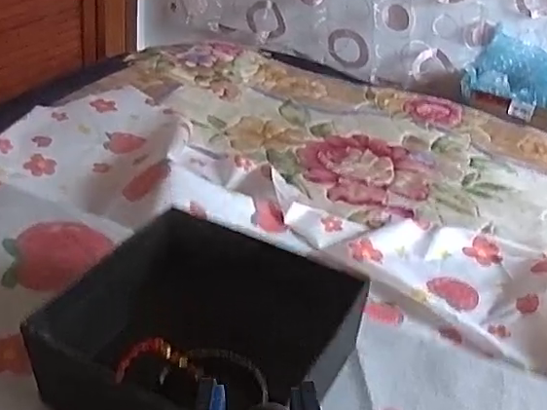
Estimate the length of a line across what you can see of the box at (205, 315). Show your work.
Physical span ~ 16.8 cm
Opposite edges: (33, 372), (344, 270)
Span in the image = sqrt((344 - 33)**2 + (372 - 270)**2) = 327 px
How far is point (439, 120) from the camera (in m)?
1.31
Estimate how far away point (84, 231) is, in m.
0.43
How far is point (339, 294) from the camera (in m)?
0.32
